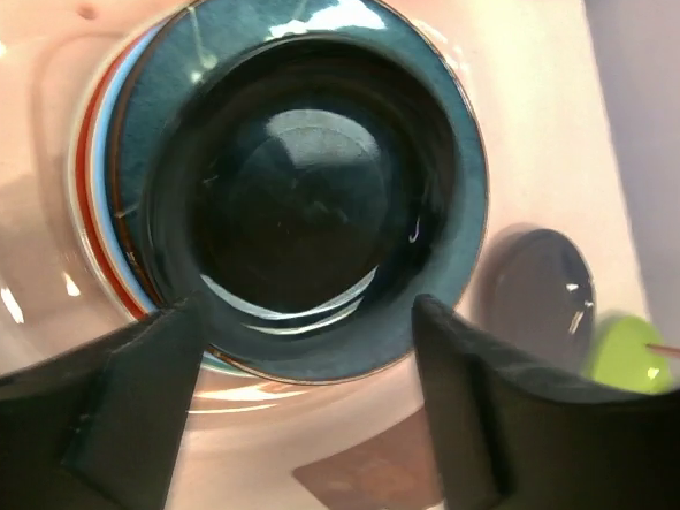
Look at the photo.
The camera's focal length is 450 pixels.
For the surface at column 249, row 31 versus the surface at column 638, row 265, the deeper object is the surface at column 638, row 265.
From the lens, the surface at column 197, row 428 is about 255 mm away.
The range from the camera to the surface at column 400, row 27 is 254 mm.
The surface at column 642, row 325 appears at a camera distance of 491 mm.
